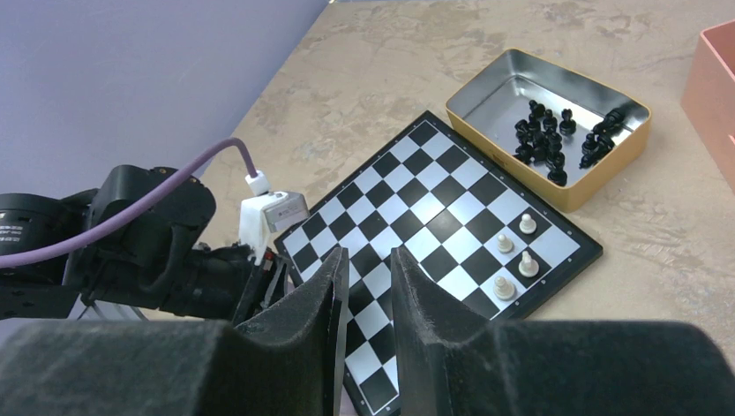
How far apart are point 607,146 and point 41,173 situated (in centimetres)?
76.2

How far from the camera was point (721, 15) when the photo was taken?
417 mm

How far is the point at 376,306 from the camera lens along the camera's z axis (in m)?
0.418

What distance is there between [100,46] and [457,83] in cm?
54.2

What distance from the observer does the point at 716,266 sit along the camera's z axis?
0.312 meters

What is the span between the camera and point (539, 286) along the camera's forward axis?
1.156ft

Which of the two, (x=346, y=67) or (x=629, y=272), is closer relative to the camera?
(x=629, y=272)

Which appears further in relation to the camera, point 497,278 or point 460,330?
point 497,278

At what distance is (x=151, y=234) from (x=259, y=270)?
0.326 ft

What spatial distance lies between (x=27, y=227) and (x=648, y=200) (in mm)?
508

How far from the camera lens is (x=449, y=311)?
83mm

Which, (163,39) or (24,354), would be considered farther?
(163,39)

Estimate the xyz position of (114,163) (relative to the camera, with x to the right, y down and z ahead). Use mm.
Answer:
(-424, -74, 645)

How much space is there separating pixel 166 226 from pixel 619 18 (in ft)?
1.835

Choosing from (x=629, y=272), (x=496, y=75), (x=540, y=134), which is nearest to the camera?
(x=629, y=272)

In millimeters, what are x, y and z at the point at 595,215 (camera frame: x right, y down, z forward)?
(226, 8, 375)

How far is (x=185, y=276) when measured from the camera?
1.026ft

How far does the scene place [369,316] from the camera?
415mm

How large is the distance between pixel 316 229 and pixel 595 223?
32.4 cm

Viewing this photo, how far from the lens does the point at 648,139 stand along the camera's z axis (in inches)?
15.23

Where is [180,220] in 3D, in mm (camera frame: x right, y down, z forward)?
(-131, 9, 270)

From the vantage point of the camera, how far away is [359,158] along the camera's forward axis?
56.1 centimetres

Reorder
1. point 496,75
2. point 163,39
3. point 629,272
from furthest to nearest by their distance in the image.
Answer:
point 163,39 > point 496,75 > point 629,272
